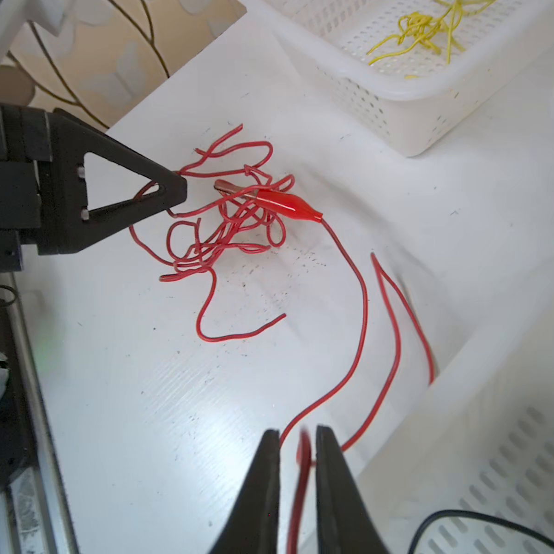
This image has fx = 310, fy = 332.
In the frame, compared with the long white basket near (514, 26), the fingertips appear lower.
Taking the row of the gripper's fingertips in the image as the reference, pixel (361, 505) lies below it.
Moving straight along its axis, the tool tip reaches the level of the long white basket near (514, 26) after 16.1cm.
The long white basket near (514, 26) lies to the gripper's right.
